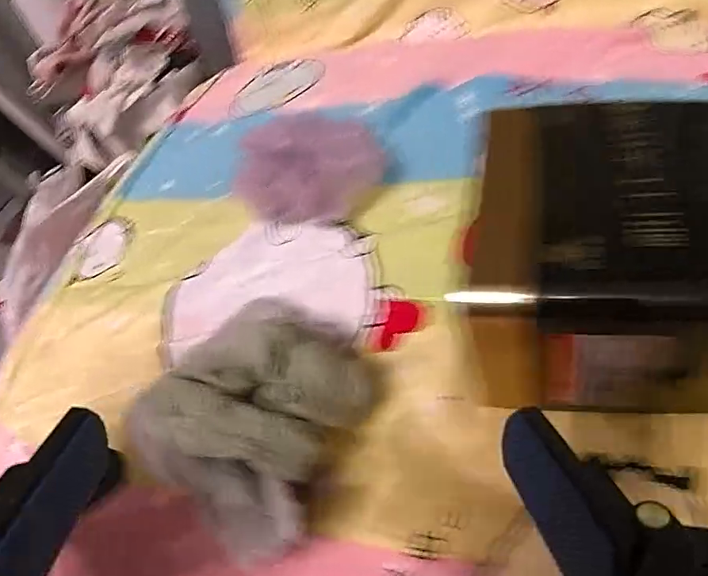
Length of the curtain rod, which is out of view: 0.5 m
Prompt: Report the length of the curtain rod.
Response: 0.5 m

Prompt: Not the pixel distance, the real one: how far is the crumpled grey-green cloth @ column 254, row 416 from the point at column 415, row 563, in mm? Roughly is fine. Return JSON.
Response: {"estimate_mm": 100}

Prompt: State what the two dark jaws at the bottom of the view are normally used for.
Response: Gripping and picking things up

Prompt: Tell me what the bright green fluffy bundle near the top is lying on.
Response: It's purple, not green; it's on a colourful printed fabric.

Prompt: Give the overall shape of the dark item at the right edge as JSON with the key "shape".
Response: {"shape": "box-like"}

